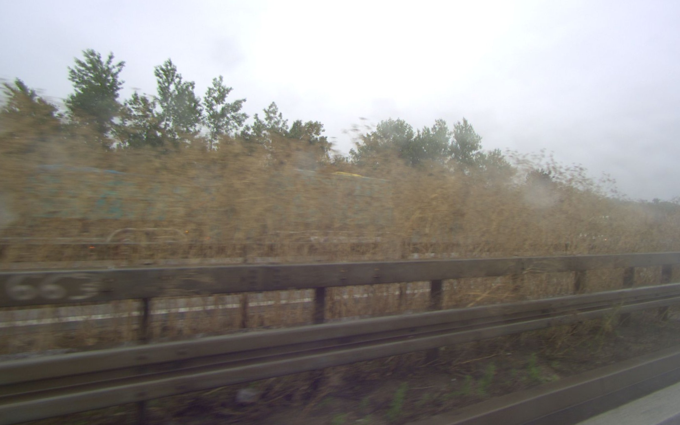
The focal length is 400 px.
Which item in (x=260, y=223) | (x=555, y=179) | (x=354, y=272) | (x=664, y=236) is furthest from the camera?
(x=664, y=236)

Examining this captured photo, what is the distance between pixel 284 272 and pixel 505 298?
2.01 meters

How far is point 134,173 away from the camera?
3.08m

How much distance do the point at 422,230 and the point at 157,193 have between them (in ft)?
9.45

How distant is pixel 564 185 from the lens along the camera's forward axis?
5803mm

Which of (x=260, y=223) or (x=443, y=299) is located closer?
(x=260, y=223)

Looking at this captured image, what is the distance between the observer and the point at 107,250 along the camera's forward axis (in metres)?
2.74

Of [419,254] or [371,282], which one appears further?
[419,254]

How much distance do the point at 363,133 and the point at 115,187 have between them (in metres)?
2.35

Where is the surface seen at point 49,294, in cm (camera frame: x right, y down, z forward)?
(-164, 45, 220)

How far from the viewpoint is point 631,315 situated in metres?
6.57

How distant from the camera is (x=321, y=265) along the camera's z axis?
12.5 ft

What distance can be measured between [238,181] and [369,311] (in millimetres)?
1743

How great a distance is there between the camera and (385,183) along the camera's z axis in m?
4.35

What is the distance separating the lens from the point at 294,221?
330 cm

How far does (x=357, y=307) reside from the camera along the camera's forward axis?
3.87 metres

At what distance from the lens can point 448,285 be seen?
4.49 m

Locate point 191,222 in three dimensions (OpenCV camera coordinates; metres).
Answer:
(-1.04, 0.07, 2.77)

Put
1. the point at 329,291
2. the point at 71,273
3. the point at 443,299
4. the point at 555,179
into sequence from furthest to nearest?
the point at 555,179 > the point at 443,299 > the point at 329,291 > the point at 71,273

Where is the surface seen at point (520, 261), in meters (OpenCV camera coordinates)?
(2.00, 0.52, 4.50)

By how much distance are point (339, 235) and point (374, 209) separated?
0.45m

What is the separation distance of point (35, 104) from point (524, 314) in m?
4.73

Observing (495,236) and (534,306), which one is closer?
(534,306)
